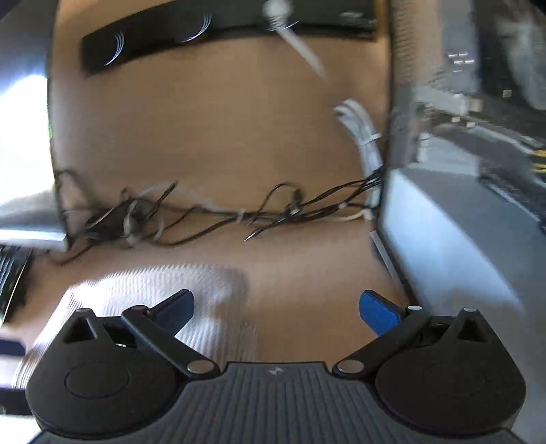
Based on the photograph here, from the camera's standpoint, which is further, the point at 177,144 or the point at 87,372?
the point at 177,144

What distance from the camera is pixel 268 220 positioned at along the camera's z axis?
365 millimetres

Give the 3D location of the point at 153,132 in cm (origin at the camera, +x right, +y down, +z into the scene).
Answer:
(-19.1, -15.3, 33.6)

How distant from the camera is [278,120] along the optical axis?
0.334 metres

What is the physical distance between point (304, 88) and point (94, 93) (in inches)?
13.70

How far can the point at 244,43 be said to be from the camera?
0.905 feet

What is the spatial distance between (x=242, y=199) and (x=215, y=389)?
13.99 inches

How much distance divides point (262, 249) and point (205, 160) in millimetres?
160

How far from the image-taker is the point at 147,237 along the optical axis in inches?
13.60

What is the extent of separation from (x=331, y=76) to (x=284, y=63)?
0.068 meters

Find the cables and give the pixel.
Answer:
(222, 215)

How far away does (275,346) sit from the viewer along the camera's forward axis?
21.2 cm

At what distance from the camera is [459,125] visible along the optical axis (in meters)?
0.195

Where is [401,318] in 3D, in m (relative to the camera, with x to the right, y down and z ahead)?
(0.048, 0.034, 0.085)

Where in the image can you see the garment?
(154, 287)

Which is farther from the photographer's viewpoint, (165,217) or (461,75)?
(165,217)

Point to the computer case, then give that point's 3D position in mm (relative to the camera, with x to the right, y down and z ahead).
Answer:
(461, 171), at (253, -82, 273)

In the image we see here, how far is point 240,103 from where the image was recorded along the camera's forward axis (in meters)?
0.322

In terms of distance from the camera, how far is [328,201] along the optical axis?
0.377 meters

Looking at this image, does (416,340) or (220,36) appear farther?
(220,36)
